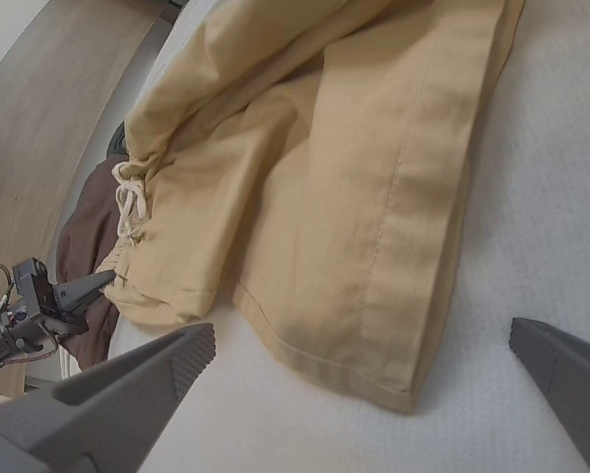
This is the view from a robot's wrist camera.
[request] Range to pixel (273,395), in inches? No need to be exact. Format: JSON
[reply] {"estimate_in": 6}
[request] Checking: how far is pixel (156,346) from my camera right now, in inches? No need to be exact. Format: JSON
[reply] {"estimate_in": 3}
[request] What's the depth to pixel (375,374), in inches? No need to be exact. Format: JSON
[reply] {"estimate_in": 4}
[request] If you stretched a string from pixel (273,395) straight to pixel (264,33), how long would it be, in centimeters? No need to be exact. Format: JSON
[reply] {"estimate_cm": 18}
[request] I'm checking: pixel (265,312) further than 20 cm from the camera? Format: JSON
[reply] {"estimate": false}
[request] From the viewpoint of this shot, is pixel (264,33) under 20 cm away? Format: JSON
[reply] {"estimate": true}
